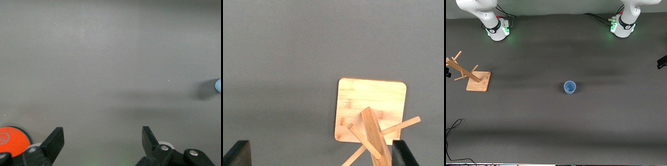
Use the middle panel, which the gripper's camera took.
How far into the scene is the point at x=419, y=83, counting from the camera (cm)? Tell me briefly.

Looking through the camera, the point at x=419, y=83 is about 57.6 centimetres away.

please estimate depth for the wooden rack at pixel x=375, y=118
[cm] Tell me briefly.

The wooden rack at pixel x=375, y=118 has a depth from the camera of 52.7 centimetres.

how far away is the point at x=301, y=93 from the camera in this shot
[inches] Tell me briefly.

In camera coordinates, the point at x=301, y=93 has a depth of 23.1 inches.

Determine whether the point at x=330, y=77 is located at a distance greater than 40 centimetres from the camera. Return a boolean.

true

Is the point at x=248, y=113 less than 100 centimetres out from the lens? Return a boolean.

true

